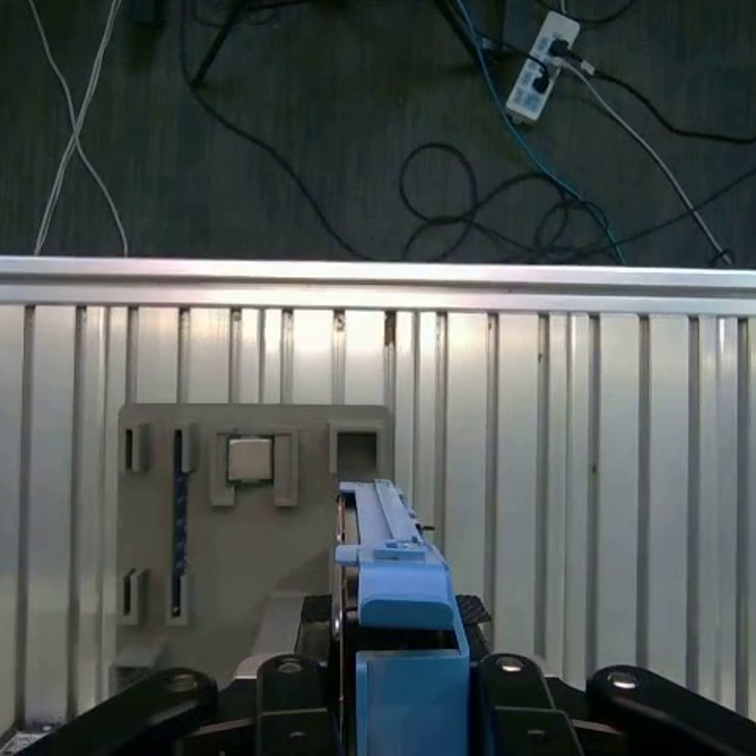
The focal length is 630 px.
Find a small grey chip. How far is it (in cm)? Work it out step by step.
Position in the image: (248, 462)
Opposite edges: (250, 437), (250, 482)
Apparent size = 482 − 437 = 45 px
True size ≈ 3.4 cm
Distance from the camera = focal length × true size ÷ apparent size = 630 × 3.4 ÷ 45 = 47.6 cm
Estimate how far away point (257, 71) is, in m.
1.331
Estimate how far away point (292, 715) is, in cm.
9.5
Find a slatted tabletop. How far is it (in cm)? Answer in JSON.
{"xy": [633, 474], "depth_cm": 48.8}
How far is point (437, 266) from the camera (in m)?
0.487
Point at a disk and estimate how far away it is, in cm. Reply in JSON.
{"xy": [389, 574], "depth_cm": 13.0}
